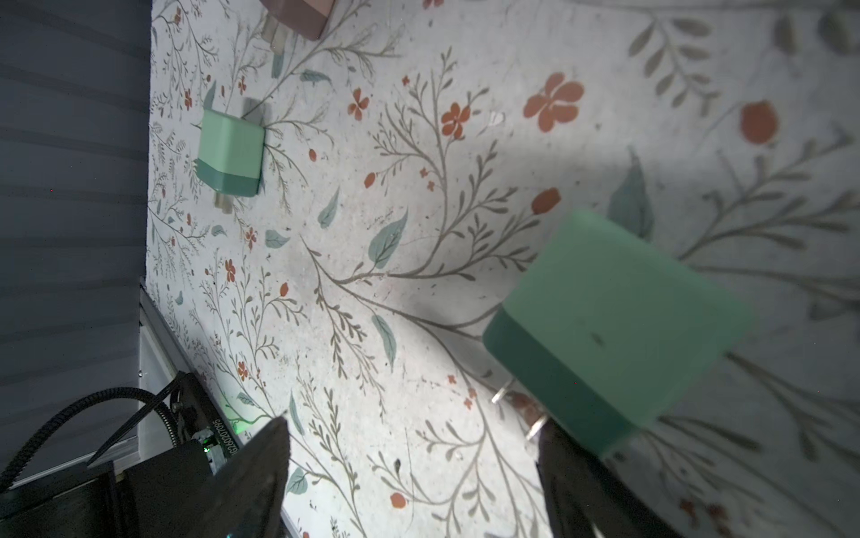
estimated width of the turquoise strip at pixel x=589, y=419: 1 centimetre.
